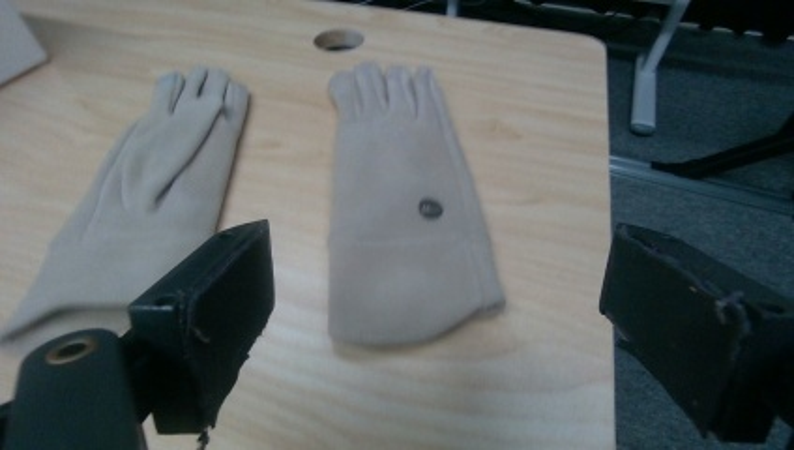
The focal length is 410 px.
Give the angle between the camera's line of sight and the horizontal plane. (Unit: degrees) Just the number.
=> 49
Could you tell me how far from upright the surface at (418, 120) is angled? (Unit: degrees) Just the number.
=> 74
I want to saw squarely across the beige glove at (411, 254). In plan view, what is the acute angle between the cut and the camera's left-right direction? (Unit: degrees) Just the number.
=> 6
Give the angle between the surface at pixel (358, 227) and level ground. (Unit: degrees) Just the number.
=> 7
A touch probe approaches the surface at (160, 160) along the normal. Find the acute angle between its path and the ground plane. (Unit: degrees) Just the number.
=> 78
